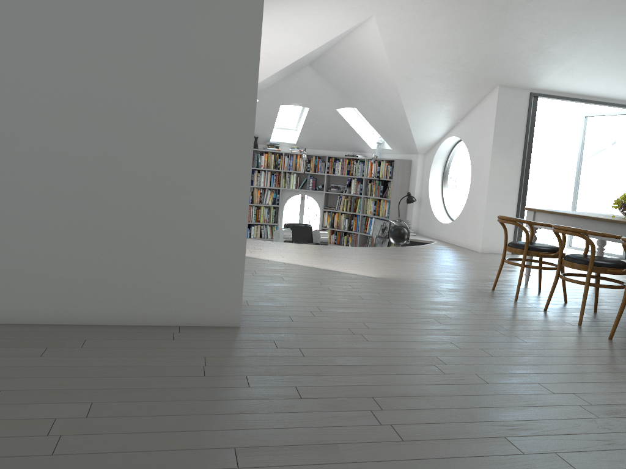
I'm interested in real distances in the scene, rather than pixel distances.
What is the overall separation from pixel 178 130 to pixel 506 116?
6.04 meters

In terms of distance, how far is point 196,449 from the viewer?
1.87 m

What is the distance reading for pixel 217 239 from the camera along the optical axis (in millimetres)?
3257

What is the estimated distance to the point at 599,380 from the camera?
9.56ft

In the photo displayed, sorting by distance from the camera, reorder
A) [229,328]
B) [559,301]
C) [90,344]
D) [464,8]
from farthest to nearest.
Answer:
[464,8] > [559,301] > [229,328] > [90,344]

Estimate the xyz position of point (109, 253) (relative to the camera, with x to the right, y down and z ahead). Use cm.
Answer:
(-117, 20, 312)

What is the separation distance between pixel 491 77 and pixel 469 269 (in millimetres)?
2945

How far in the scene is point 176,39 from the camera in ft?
10.1

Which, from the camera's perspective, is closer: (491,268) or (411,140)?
(491,268)

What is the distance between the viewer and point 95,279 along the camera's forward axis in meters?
3.12

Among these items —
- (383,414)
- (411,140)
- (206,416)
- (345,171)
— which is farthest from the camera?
(345,171)

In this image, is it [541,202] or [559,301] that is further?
[541,202]

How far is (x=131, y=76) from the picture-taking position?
3051 millimetres

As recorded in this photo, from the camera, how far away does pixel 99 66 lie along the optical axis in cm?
301

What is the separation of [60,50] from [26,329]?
1.54 metres

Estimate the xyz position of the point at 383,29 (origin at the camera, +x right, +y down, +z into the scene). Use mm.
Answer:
(858, -2294, 6582)

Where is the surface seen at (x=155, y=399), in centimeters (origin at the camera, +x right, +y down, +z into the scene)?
(-65, 75, 223)

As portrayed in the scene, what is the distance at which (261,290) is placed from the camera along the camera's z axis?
436cm

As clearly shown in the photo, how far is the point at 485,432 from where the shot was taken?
85.9 inches

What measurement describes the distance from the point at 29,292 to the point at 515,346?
292cm

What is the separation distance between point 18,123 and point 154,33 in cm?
89

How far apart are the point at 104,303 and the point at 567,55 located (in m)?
6.62

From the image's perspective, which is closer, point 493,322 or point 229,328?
point 229,328
